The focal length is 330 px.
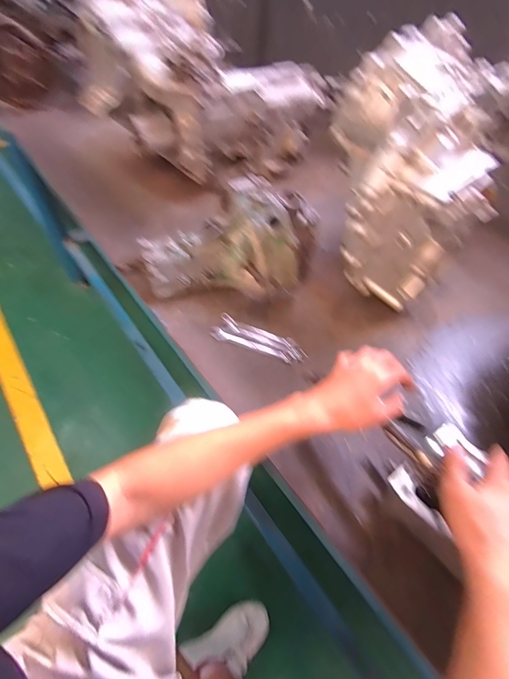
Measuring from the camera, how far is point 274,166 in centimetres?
101.4

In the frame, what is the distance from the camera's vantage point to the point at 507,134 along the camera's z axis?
2.317 ft

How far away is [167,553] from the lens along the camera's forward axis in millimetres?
415

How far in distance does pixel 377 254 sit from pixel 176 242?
39.9 centimetres

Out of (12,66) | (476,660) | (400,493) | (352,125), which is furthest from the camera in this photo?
(12,66)

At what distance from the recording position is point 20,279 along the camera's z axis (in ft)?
5.755

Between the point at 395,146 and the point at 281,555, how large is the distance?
1.026 m

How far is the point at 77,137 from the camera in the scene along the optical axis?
1276 millimetres

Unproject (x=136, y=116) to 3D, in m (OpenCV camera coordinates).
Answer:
(-0.295, -0.556, 0.826)

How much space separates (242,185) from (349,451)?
1.912 feet

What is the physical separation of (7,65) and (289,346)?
1.433 m

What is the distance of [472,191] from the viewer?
51.4 cm

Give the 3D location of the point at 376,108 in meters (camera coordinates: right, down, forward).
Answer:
(0.211, -0.400, 0.573)

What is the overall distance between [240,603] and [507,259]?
1194mm

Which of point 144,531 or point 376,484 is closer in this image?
point 144,531

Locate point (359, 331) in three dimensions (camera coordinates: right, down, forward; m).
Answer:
(0.217, -0.017, 0.685)

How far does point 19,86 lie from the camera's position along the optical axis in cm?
121.0

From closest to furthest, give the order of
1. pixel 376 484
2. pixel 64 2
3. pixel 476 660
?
1. pixel 476 660
2. pixel 376 484
3. pixel 64 2

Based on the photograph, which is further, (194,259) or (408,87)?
(194,259)

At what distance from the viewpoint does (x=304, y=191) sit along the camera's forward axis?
1.099 metres

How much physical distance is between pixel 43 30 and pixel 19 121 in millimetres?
613

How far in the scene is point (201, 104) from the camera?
81.4cm

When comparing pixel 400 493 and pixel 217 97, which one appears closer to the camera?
pixel 400 493
